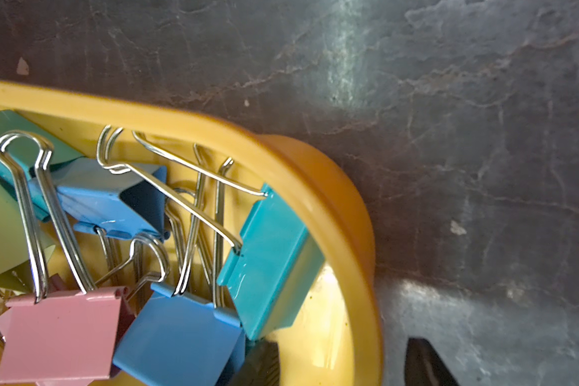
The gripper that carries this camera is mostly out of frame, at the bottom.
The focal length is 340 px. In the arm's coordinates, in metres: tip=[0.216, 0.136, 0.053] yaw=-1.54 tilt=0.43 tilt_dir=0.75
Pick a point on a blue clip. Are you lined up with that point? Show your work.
Blue clip: at (268, 276)
Where the gripper would land: (371, 286)
Error right in the picture ≈ -0.030 m
Error up in the picture ≈ 0.014 m
Picture right, in the arm's axes = (cos(yaw), sin(yaw)) = (cos(-1.54), sin(-1.54)) = (0.031, -1.000)
Picture up, in the arm's axes = (-sin(yaw), cos(yaw)) = (1.000, 0.031)
Move = error right × picture right + error up × picture up = -0.030 × (0.031, -1.000) + 0.014 × (1.000, 0.031) = (0.013, 0.030) m
Goal = tip + move = (0.216, 0.136) + (0.013, 0.030) = (0.229, 0.166) m
Distance to move = √(0.013² + 0.030²) = 0.033 m
Lined up (within 0.02 m)? 0.033 ≥ 0.02, so no
